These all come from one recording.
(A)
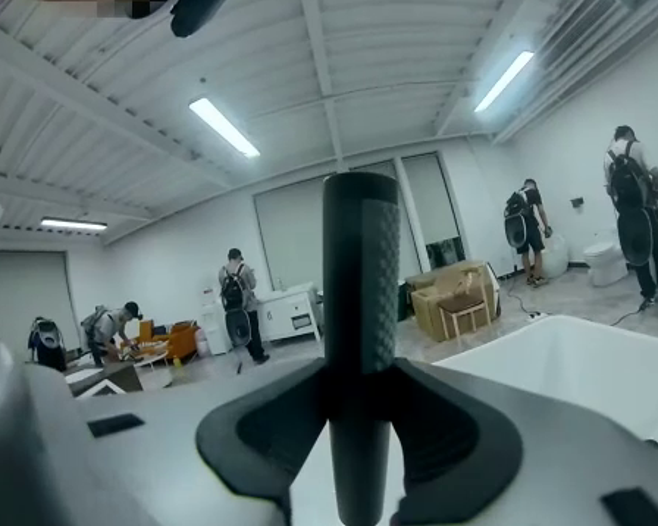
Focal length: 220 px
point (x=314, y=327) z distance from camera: 3.21 m
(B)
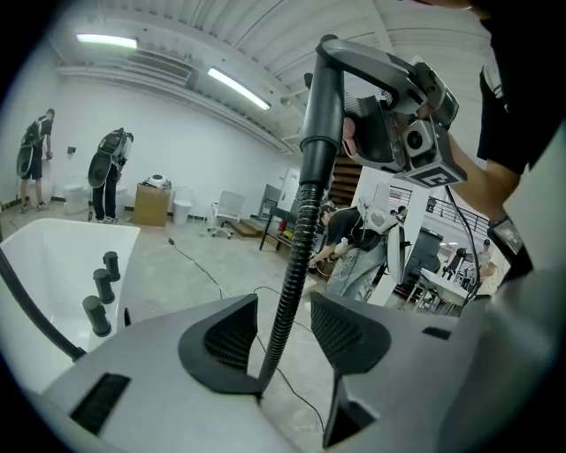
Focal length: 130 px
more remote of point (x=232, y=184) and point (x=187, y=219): point (x=232, y=184)
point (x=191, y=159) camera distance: 2.41 m
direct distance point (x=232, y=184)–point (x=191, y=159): 1.16 m
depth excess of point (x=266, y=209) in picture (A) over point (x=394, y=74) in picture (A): 2.00 m
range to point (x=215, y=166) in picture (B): 2.83 m
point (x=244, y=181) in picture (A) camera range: 3.61 m
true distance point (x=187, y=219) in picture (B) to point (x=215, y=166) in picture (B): 1.40 m
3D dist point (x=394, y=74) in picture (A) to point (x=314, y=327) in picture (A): 3.38 m
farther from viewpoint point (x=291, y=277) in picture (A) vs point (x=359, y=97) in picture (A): point (x=291, y=277) in picture (A)
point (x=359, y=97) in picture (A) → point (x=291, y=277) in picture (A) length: 2.89 m
